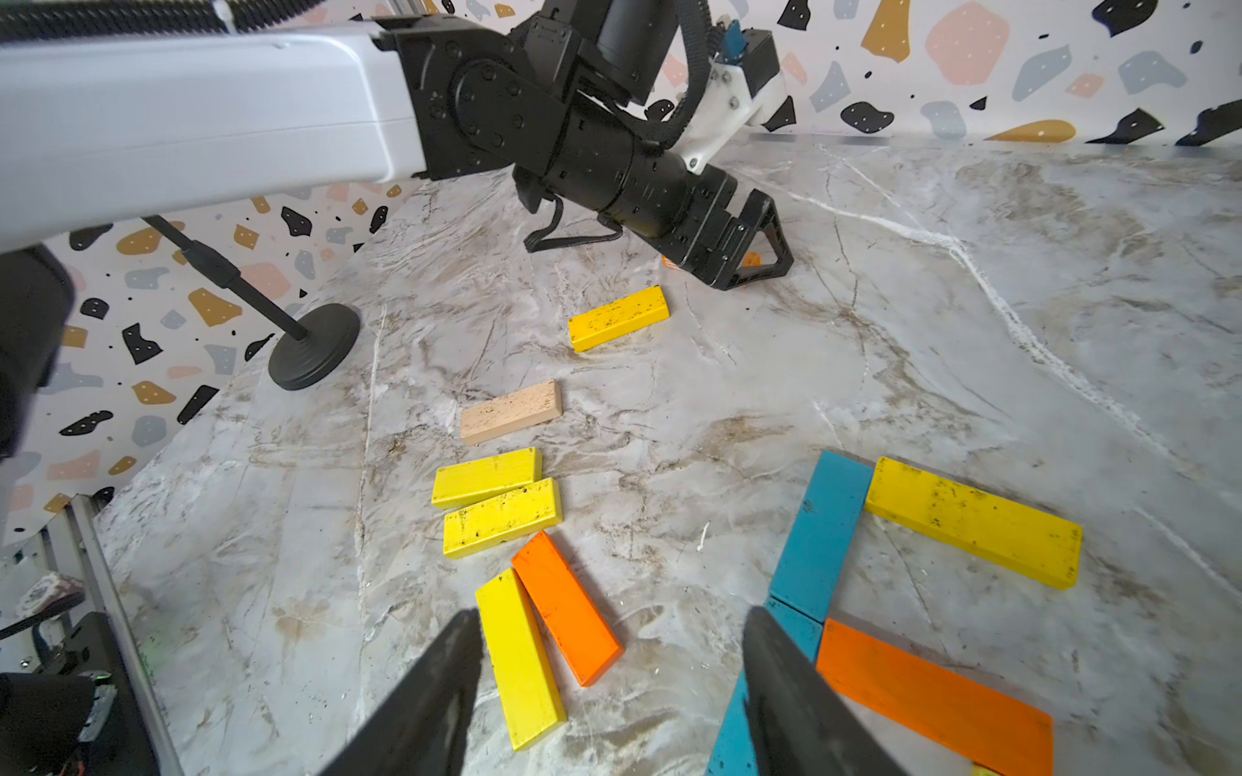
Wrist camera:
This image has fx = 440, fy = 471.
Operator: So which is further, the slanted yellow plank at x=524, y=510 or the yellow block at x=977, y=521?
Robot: The slanted yellow plank
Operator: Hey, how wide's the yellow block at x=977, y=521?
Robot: 3.1 cm
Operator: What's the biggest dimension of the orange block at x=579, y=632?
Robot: 8.9 cm
